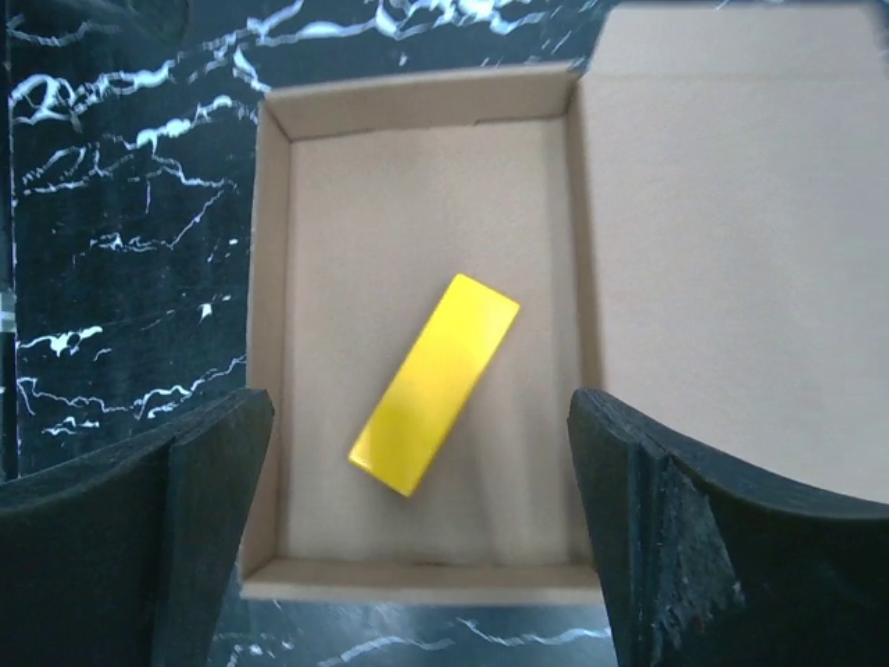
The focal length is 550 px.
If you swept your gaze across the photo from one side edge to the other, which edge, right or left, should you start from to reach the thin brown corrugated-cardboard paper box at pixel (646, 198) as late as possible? left
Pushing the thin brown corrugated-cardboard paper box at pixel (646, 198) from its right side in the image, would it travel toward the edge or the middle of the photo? the middle
